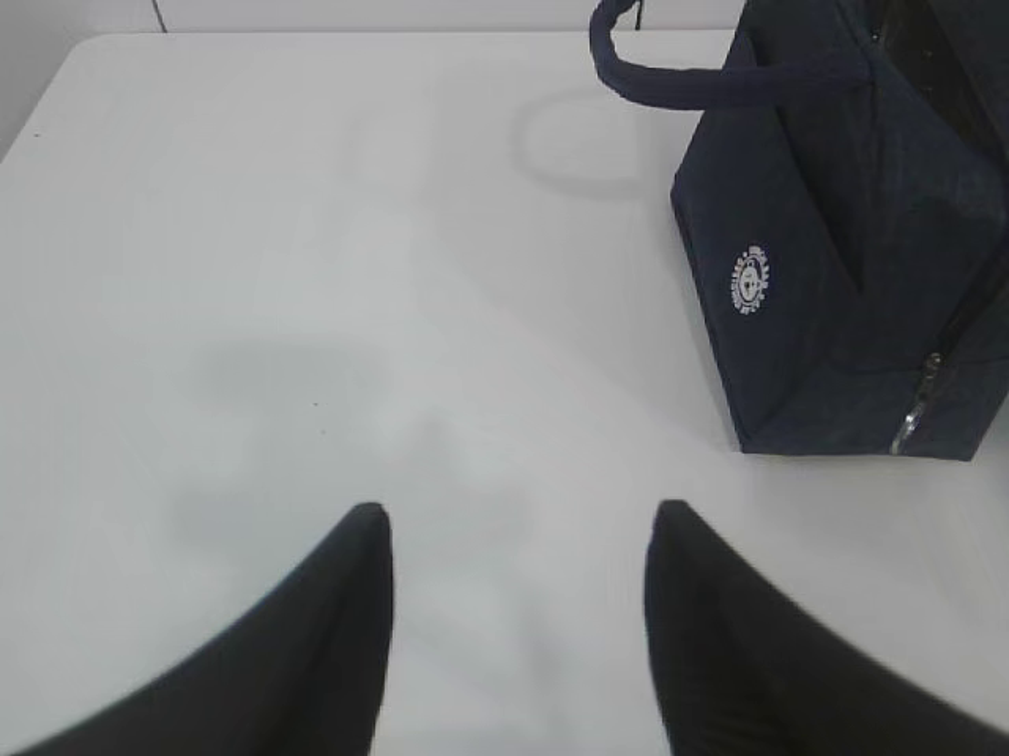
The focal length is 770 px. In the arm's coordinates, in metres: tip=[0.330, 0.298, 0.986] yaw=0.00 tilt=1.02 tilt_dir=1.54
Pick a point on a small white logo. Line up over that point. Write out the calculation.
Small white logo: pixel (752, 282)
Spot straight below the gripper: below the picture
Offset right in the picture ≈ 0.133 m
Offset up in the picture ≈ 0.226 m
Picture right, in the arm's axes = (cos(yaw), sin(yaw)) = (cos(0.00), sin(0.00)) = (1.000, 0.000)
Picture up, in the arm's axes = (-sin(yaw), cos(yaw)) = (0.000, 1.000)
Move = offset right * picture right + offset up * picture up = 0.133 * (1.000, 0.000) + 0.226 * (0.000, 1.000) = (0.133, 0.226) m
Target = tip + move = (0.330, 0.298) + (0.133, 0.226) = (0.463, 0.524) m
Distance to move = sqrt(0.133^2 + 0.226^2) = 0.262 m
Already lined up (within 0.02 m)? 0.262 >= 0.02, so no
